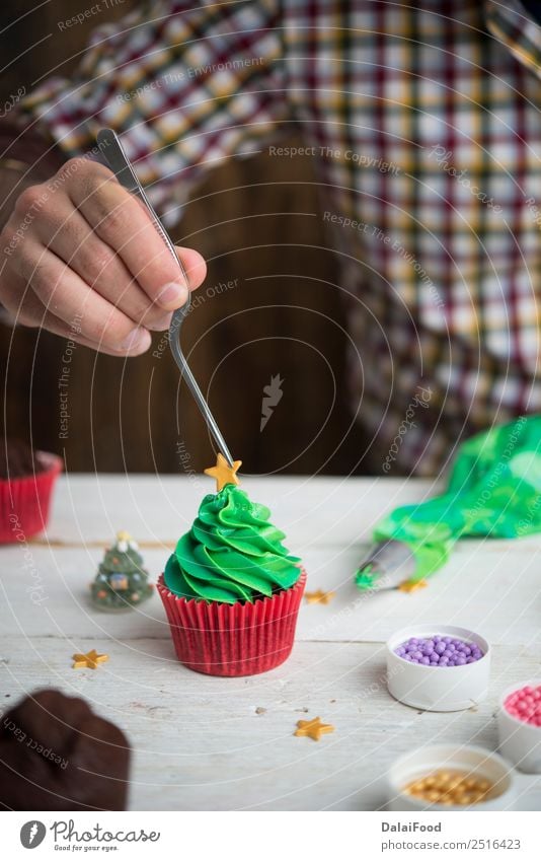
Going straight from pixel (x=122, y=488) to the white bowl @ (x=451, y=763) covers 0.388 metres.
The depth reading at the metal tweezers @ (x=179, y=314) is 0.697 metres.
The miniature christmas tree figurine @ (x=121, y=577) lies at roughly 0.727 metres from the camera.
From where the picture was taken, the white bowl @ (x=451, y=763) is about 0.582 metres away.
